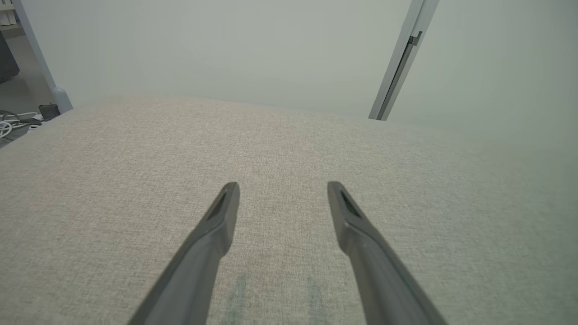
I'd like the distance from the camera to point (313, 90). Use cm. 64.7 cm
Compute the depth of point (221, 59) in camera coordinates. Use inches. 23.3 in
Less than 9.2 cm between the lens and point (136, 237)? no
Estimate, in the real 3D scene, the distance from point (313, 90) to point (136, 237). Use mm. 595 mm
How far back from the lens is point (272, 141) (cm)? 28.4 cm
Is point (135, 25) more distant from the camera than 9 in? yes
